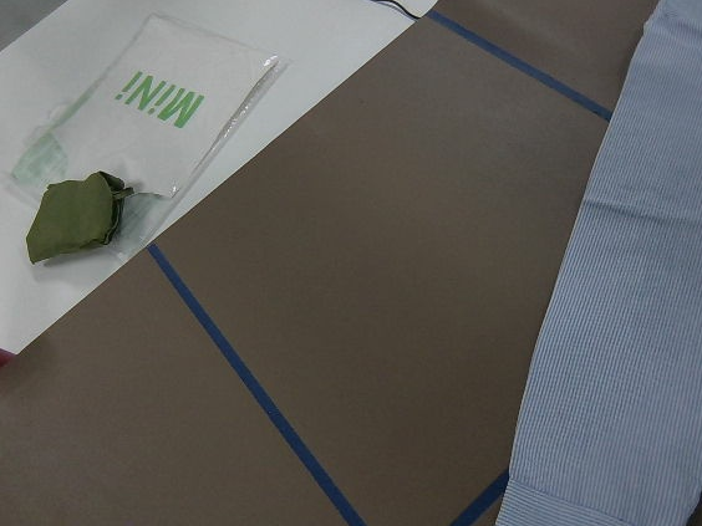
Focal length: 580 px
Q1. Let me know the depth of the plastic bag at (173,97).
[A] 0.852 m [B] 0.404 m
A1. A

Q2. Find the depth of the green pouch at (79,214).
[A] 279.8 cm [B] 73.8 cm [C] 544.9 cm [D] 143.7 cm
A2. B

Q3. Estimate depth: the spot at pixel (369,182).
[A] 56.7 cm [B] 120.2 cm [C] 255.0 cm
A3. A

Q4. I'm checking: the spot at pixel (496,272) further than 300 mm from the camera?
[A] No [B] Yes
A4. B

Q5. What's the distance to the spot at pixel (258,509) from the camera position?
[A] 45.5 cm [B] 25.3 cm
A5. A

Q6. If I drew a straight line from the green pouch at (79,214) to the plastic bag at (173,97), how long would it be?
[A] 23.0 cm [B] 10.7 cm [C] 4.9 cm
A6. A

